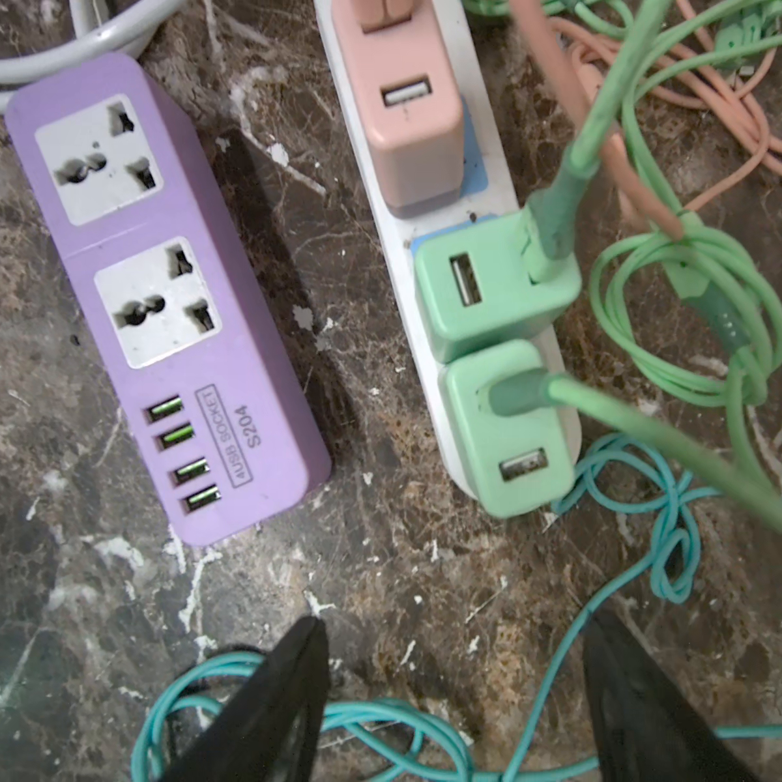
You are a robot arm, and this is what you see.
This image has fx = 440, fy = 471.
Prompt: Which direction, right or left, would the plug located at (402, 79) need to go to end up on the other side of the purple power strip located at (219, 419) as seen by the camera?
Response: Left

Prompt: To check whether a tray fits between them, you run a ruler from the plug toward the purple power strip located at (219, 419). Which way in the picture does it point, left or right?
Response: Left

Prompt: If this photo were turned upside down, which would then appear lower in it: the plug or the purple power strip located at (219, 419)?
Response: The plug

